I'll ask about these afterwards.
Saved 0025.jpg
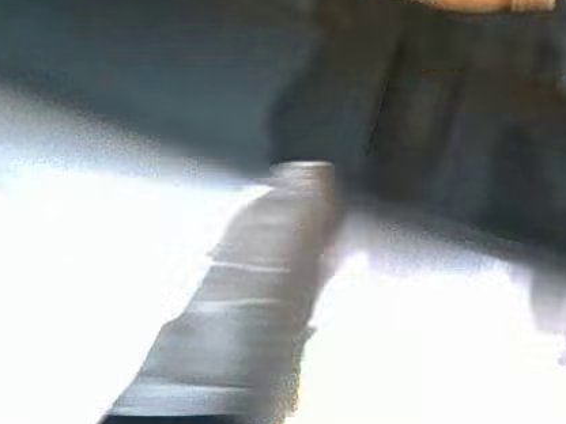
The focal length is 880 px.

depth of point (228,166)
0.273 m
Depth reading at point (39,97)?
0.261 m
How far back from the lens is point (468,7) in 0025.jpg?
0.281 m
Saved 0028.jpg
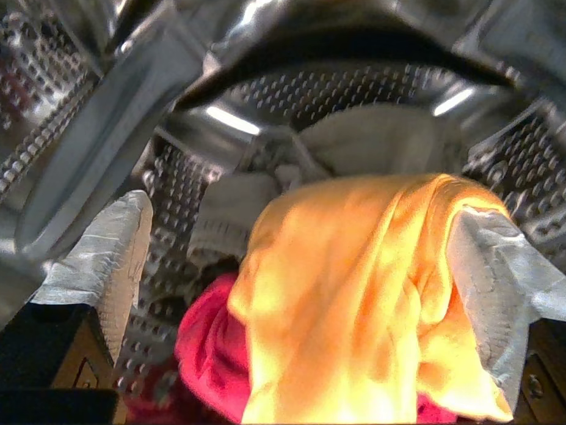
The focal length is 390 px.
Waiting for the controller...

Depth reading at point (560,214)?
0.362 m
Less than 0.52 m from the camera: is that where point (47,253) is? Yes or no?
yes
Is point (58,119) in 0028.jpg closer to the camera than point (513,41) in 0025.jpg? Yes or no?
no
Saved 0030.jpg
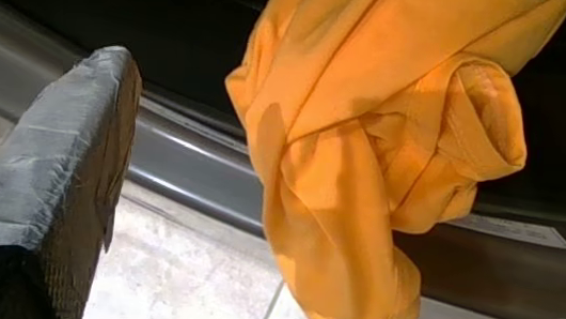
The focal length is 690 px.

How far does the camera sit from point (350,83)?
0.257 m
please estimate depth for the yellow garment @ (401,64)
0.253 m
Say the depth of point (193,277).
0.697 m
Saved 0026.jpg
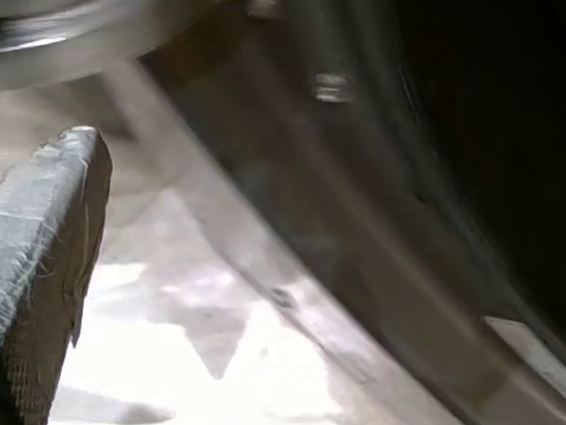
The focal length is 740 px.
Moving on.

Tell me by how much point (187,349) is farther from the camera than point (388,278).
0.335 m
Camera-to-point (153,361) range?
0.658 m
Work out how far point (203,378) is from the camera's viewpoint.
0.653 m
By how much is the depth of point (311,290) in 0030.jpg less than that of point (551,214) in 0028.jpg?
0.059 m
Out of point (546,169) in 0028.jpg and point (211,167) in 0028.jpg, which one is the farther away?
point (211,167) in 0028.jpg
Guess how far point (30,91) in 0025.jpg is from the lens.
0.260 m
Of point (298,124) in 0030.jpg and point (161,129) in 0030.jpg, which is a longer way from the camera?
point (161,129) in 0030.jpg
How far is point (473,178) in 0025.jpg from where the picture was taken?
0.276 m
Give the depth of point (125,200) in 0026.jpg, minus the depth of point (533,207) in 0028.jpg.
0.318 m
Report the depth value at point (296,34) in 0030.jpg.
0.272 m
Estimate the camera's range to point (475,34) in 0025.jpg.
0.280 m
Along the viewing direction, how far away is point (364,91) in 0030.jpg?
0.257 m
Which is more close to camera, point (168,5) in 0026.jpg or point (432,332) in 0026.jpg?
point (168,5) in 0026.jpg
